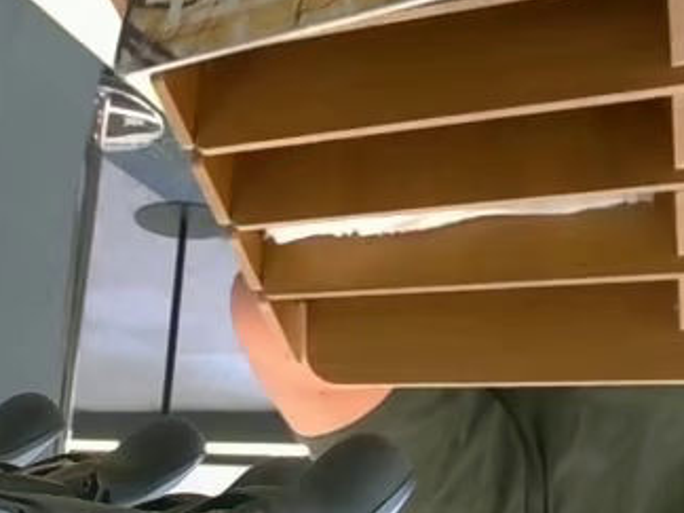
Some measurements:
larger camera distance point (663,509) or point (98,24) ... point (663,509)
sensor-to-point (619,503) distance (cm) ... 67.1
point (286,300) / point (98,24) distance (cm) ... 14.3
